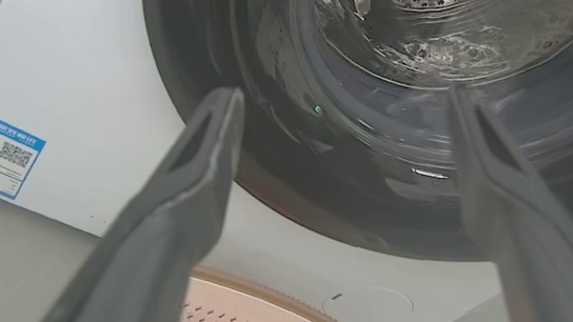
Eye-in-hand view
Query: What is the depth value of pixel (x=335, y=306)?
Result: around 68.8 cm
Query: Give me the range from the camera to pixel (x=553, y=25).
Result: around 41.9 cm
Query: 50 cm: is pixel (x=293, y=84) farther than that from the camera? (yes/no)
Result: no
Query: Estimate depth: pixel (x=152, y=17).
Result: around 36.6 cm
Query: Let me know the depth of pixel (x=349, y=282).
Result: around 64.8 cm
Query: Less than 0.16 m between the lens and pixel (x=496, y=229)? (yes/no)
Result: yes
